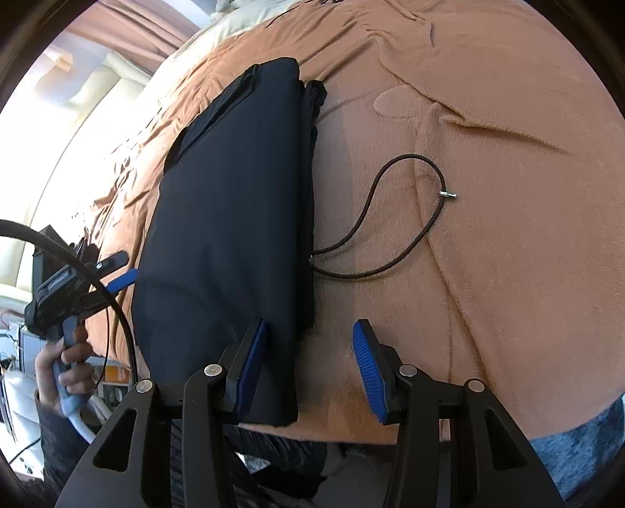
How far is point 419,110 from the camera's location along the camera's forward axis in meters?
0.167

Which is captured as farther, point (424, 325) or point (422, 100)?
point (422, 100)

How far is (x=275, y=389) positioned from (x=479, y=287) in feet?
0.399

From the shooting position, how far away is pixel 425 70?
17.0 cm

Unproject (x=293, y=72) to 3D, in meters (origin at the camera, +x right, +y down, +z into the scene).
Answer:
(-0.016, -0.187, 0.188)

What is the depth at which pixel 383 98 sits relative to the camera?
0.620 ft

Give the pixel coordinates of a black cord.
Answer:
[391,219]

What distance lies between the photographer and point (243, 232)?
0.156m

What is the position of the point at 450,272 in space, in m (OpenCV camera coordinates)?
(0.079, 0.004, 0.123)

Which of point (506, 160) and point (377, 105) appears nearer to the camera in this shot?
point (506, 160)

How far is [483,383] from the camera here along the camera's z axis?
2.47 inches

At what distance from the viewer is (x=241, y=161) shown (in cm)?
17.8

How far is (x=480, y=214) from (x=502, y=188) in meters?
0.030

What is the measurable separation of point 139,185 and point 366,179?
2.053 feet

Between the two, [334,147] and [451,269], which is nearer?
[451,269]

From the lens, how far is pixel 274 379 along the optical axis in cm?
11.8

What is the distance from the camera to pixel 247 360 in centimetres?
8.5

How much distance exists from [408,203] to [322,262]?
2.83 inches
